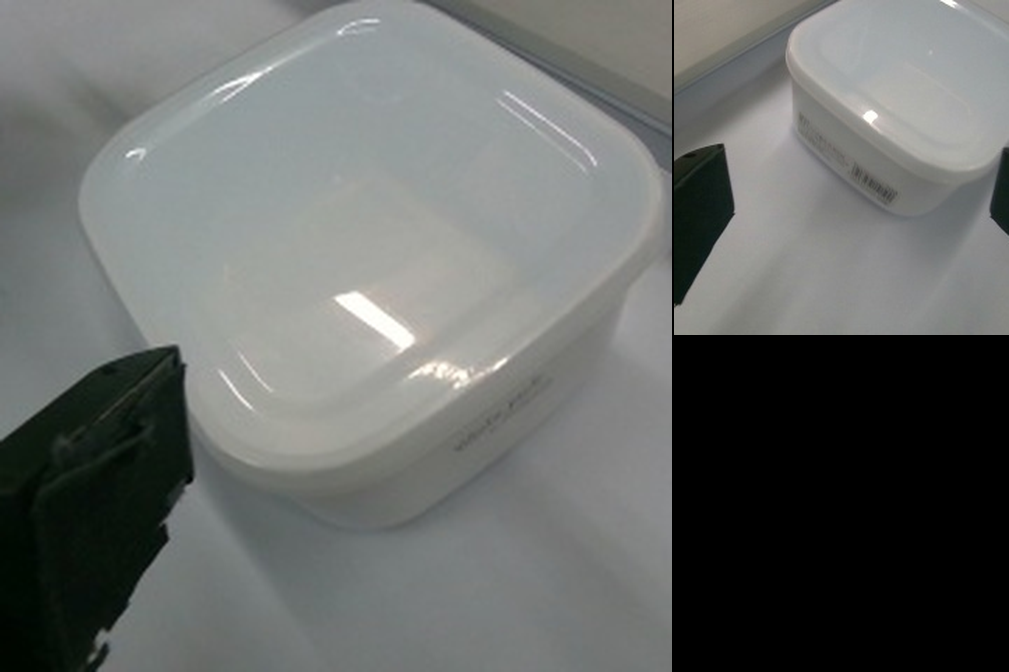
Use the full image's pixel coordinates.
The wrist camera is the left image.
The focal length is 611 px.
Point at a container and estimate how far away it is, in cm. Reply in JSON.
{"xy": [368, 264], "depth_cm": 12.3}
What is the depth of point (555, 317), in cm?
11.1
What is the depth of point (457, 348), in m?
0.111
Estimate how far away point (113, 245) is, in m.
0.141
